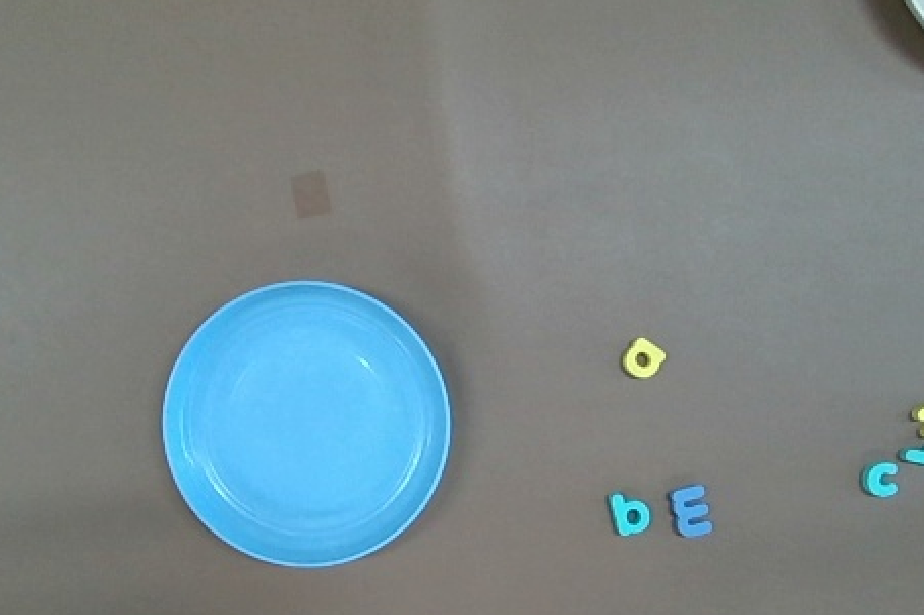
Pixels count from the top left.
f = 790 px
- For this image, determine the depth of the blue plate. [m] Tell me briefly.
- Roughly 0.559 meters.
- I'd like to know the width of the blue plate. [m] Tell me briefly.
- Looks like 0.196 meters.
